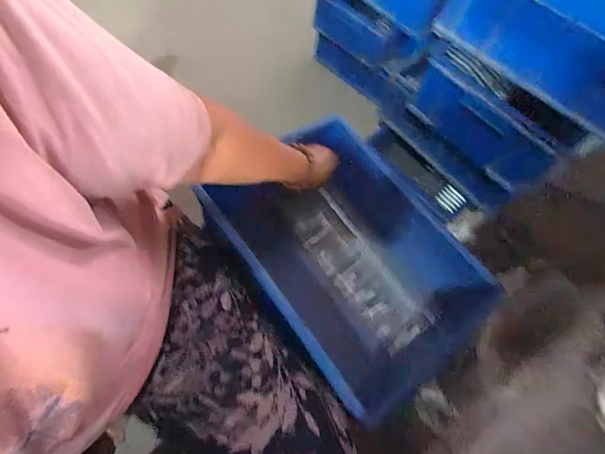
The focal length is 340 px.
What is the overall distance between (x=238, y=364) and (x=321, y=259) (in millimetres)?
294

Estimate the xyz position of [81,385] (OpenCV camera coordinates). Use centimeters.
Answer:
(-18.0, 12.9, 26.7)

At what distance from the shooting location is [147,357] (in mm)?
373

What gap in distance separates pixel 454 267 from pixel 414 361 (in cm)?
17.2

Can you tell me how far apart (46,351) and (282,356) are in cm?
24.9

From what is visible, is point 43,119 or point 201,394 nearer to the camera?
point 43,119

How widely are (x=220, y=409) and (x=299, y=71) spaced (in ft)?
4.919

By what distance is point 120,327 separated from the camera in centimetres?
29.6

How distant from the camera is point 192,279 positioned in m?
0.432

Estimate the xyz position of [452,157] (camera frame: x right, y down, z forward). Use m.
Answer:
(0.381, -0.178, 0.902)

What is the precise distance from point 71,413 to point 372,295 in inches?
18.49

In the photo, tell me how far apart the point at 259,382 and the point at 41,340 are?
0.736ft

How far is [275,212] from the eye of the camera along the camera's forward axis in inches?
25.07

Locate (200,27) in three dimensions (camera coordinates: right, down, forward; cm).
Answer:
(-47.3, -92.3, 156.1)

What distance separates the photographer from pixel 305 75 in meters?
1.547

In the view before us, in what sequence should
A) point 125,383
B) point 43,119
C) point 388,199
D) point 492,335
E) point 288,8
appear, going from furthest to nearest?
1. point 288,8
2. point 388,199
3. point 492,335
4. point 125,383
5. point 43,119

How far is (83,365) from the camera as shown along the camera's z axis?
0.260m

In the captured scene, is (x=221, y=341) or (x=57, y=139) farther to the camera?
(x=221, y=341)

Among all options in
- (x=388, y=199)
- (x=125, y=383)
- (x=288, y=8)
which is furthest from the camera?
(x=288, y=8)

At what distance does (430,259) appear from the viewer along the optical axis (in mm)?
615

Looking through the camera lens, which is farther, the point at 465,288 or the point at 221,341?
the point at 465,288

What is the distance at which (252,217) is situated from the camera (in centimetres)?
62.9

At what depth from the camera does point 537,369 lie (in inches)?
11.29
